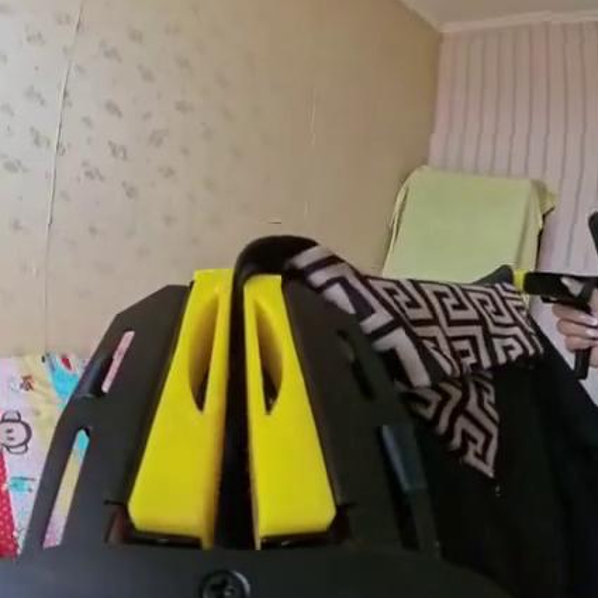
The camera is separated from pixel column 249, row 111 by 1.6 m.
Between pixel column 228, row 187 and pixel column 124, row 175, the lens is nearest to pixel column 124, row 175.
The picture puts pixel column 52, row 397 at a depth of 1.1 m.
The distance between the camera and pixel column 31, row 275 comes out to 1.2 m.
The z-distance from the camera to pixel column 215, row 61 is 1.5 m.
